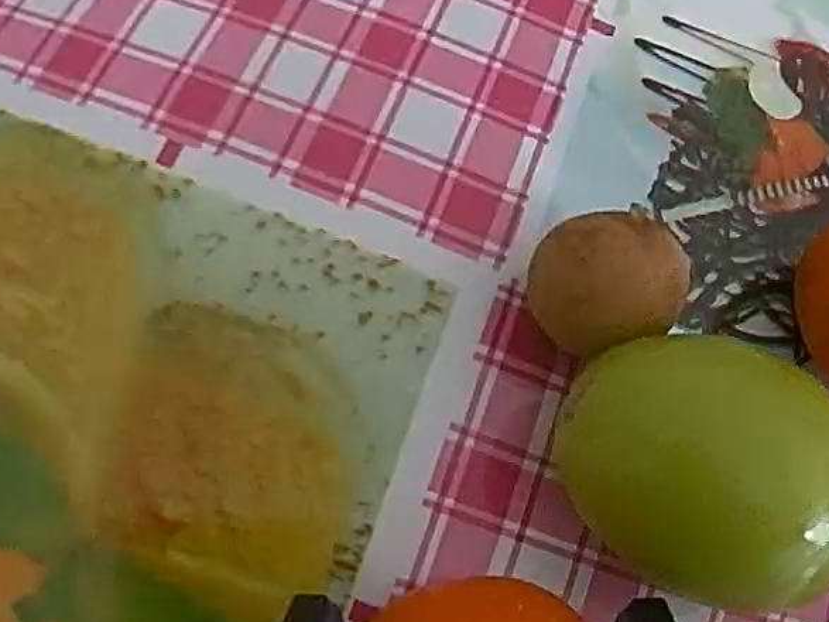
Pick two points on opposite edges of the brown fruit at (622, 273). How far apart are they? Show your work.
Physical span ≈ 2.7 cm
Edge pixels: (527, 308), (684, 251)
Span in the image = √((684 − 527)² + (308 − 251)²) = 167 px
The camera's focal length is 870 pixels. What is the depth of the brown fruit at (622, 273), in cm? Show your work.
Depth = focal length × physical span / span in the image = 870 × 2.7 / 167 = 14.1 cm
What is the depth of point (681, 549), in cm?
11.6
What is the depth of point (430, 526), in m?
0.14
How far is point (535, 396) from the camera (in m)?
0.15
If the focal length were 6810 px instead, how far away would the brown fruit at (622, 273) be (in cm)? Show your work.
Depth = focal length × physical span / span in the image = 6810 × 2.7 / 167 = 110.1 cm
